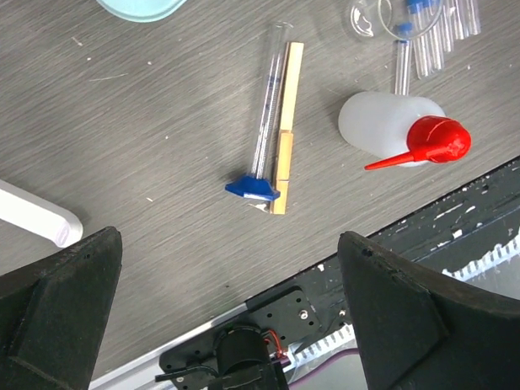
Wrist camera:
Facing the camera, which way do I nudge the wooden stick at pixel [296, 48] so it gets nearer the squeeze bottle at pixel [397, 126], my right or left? left
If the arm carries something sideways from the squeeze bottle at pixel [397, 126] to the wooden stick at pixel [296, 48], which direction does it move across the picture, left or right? left
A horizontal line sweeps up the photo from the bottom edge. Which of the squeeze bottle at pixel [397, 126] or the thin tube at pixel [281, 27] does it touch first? the squeeze bottle
